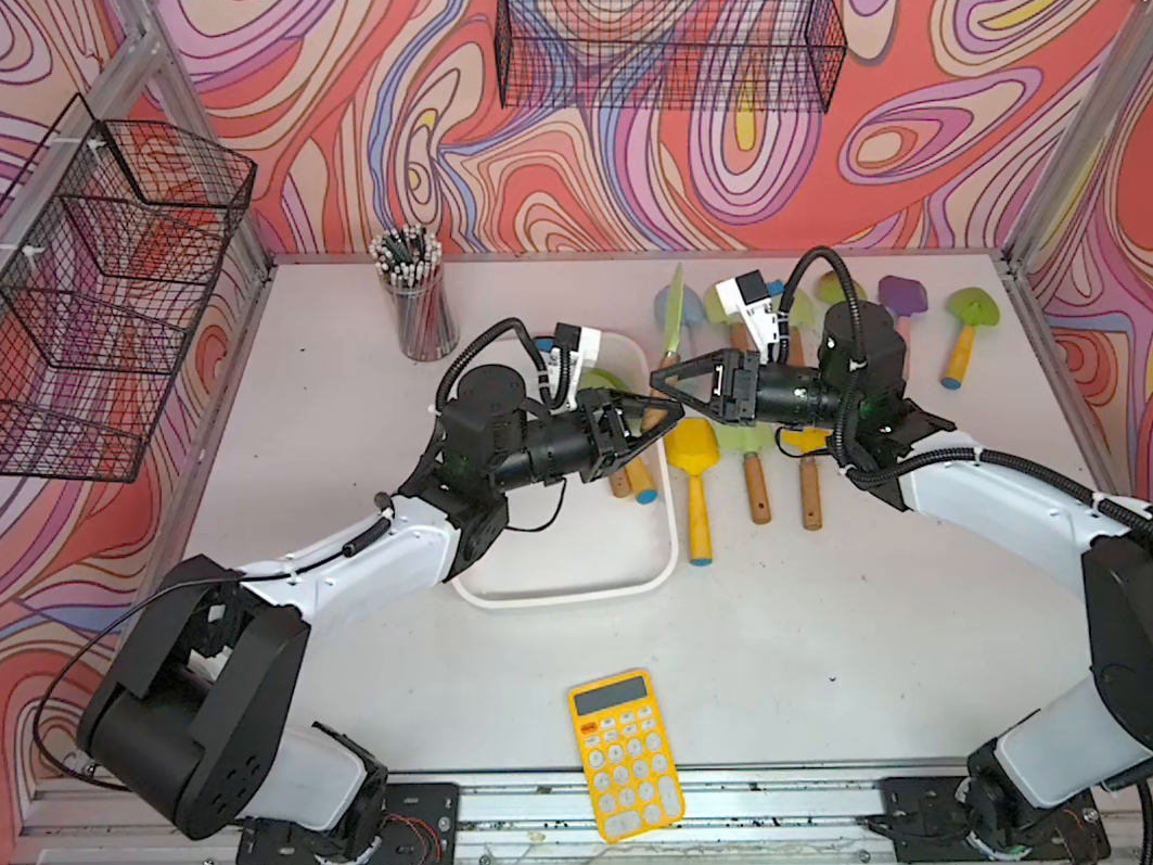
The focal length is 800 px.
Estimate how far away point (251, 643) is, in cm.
44.1
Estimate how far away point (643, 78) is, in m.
1.04
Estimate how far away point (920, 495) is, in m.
0.63
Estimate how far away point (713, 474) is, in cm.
98.3
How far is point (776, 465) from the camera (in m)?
1.00
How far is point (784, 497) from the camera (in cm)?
96.5
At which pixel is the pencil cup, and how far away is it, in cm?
(408, 256), 97.2 cm
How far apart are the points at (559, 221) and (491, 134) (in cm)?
18.1
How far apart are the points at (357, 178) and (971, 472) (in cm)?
90.8
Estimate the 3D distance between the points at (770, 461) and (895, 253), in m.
0.47
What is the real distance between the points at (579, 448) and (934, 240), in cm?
81.3
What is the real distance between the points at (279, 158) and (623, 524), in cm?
69.8
